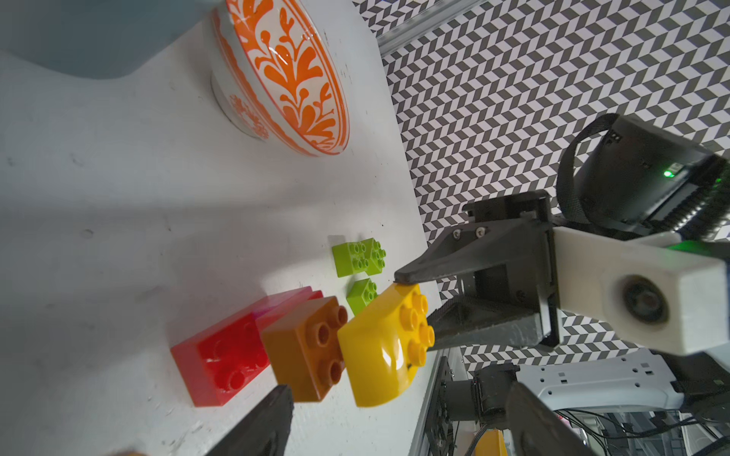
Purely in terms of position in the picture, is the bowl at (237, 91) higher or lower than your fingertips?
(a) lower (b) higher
(b) higher
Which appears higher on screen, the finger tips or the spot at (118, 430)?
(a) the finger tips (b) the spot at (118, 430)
(a) the finger tips
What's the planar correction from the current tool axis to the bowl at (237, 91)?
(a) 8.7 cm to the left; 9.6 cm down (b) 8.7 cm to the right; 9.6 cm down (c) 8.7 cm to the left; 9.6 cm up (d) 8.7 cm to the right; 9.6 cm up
(c) 8.7 cm to the left; 9.6 cm up
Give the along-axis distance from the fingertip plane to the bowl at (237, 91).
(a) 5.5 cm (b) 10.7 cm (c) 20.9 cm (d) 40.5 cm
(b) 10.7 cm
